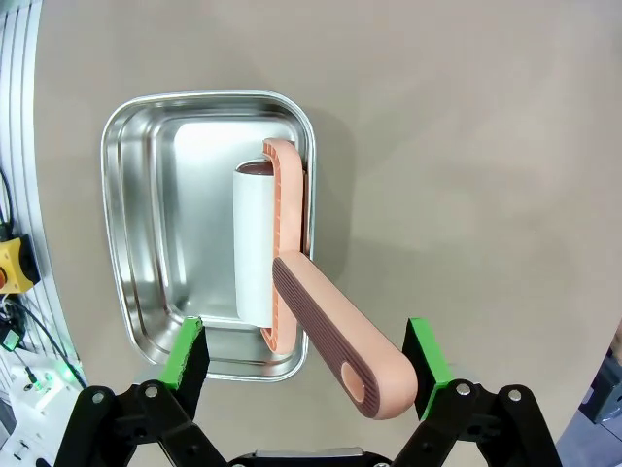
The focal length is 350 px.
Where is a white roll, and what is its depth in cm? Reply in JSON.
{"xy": [254, 179], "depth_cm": 19.7}
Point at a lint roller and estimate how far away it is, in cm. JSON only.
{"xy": [372, 370], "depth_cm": 10.1}
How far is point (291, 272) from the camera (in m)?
0.170
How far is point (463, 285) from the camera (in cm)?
26.6
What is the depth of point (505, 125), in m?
0.224
